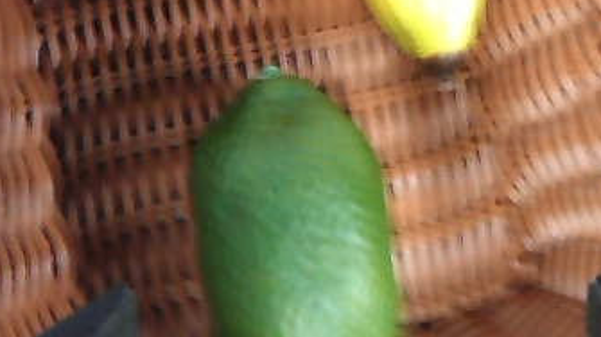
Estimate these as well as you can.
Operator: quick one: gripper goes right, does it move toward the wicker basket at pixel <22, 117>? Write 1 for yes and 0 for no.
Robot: 0
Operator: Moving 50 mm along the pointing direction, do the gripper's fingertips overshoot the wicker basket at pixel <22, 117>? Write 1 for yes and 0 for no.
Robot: 0
